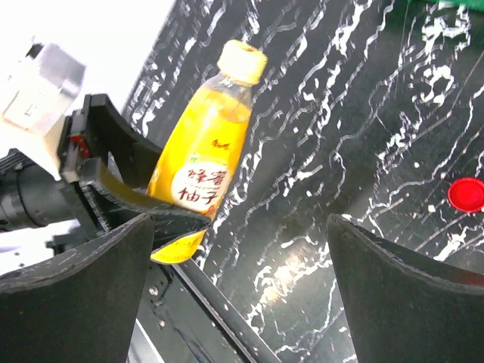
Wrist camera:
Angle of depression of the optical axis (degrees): 54°
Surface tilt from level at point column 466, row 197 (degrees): 8°
